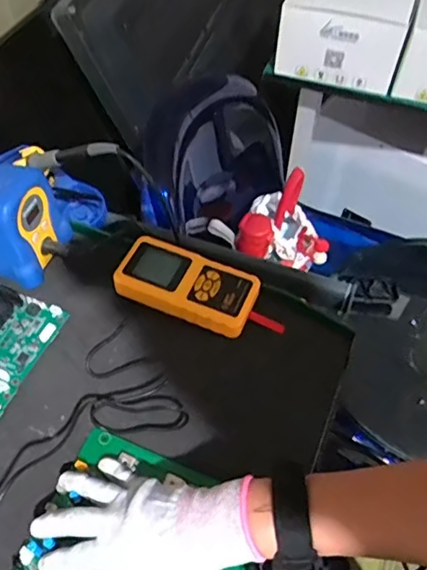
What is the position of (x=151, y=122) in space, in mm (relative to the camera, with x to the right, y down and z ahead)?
(-118, -309, 1013)

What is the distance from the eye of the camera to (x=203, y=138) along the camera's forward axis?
2.441 feet

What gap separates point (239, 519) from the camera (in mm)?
345

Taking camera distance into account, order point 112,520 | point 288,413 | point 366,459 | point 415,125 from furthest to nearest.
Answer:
point 415,125, point 366,459, point 288,413, point 112,520

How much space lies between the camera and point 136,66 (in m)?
1.045

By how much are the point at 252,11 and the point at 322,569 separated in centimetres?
133.8

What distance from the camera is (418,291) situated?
4.067ft

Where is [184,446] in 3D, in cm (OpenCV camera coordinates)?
(-2.6, 14.3, 46.4)

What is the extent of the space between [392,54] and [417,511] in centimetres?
78.8

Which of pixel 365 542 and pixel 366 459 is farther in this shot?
pixel 366 459

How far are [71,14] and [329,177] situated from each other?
2.217 ft

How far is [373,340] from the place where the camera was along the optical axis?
1000mm

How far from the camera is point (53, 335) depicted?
53.4 cm

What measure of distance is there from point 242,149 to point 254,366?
1.981 ft

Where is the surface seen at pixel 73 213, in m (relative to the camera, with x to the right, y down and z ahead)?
(-0.178, -0.091, 0.671)

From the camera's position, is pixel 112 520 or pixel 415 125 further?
pixel 415 125

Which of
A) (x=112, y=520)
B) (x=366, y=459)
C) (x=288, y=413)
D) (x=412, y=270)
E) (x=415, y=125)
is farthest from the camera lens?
(x=412, y=270)

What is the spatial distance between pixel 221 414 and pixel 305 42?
662 mm

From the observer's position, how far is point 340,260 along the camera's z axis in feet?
4.253

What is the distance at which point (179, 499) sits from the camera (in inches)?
14.72

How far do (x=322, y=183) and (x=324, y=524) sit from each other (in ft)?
3.529

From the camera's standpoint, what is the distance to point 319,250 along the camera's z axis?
98.9 cm

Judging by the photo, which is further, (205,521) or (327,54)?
(327,54)
